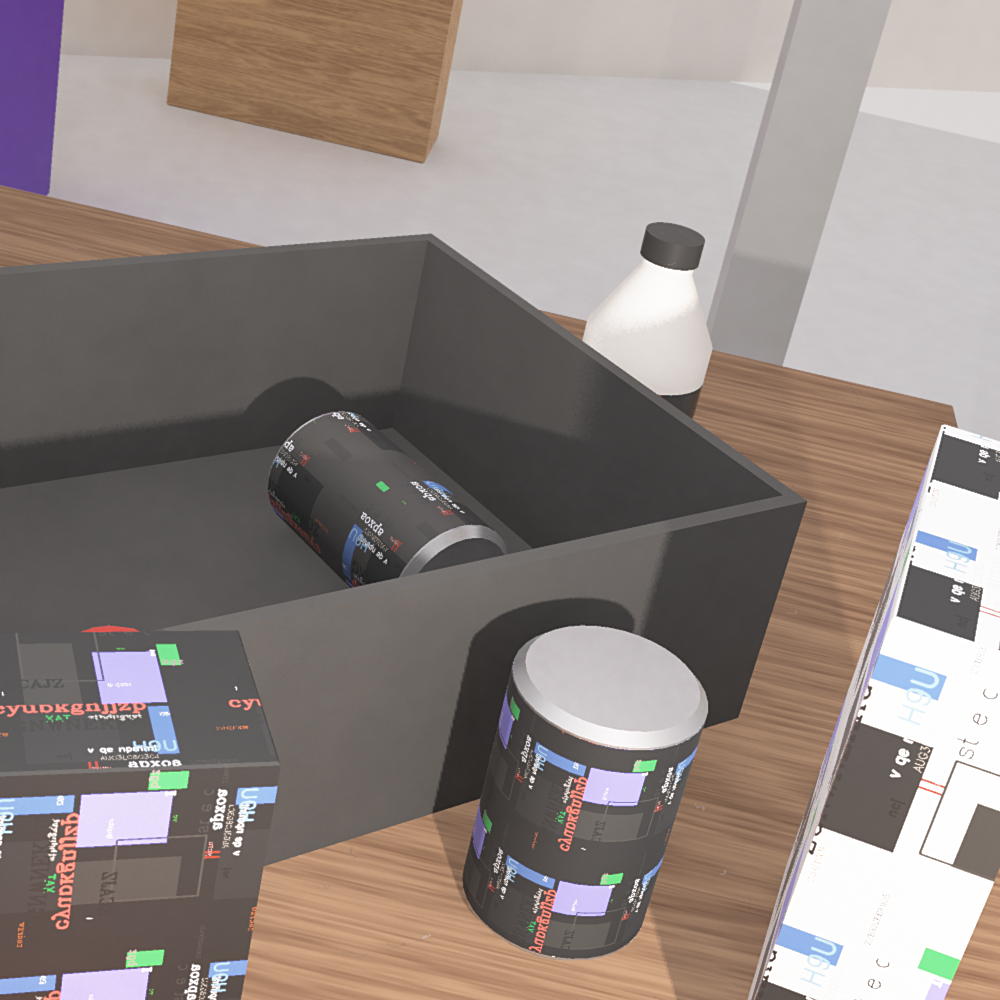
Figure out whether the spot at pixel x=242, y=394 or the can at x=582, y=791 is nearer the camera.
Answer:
can at x=582, y=791
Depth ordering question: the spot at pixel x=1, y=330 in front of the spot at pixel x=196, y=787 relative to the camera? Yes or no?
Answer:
no
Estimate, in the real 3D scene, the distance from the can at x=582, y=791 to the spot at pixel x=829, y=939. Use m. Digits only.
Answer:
0.105
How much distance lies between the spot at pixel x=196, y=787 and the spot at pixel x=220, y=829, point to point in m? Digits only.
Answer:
0.018
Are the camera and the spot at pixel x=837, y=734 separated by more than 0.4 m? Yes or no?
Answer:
yes
